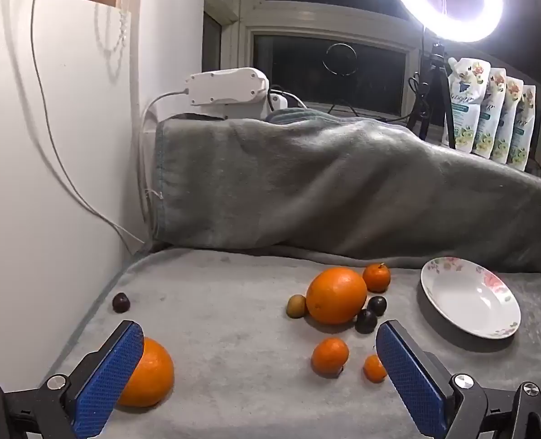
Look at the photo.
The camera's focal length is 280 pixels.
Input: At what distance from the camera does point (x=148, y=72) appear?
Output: ~37.7 cm
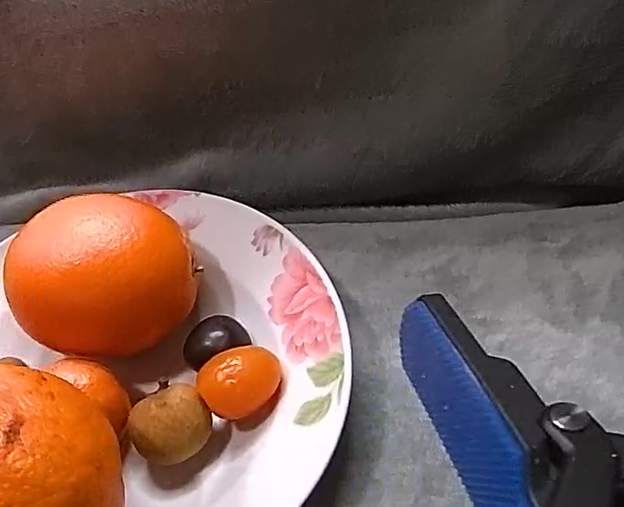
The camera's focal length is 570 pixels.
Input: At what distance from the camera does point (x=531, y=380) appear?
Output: ~19.5 cm
